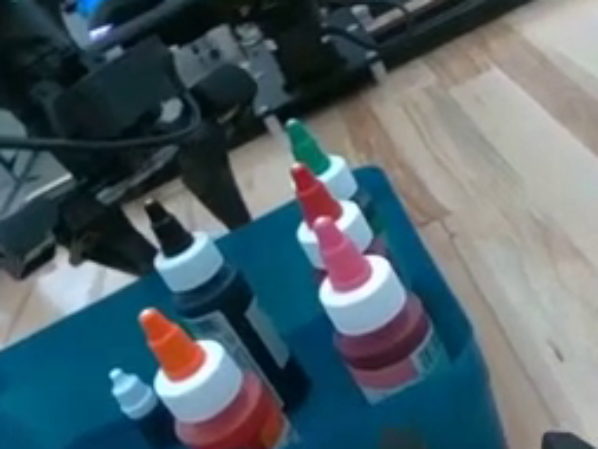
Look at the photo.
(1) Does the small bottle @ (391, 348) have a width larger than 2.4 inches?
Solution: No
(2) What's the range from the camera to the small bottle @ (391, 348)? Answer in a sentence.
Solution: In this image, the depth of the small bottle @ (391, 348) is roughly 10.1 inches.
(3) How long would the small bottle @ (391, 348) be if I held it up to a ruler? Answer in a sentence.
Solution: The longest visible dimension of the small bottle @ (391, 348) is 2.5 inches.
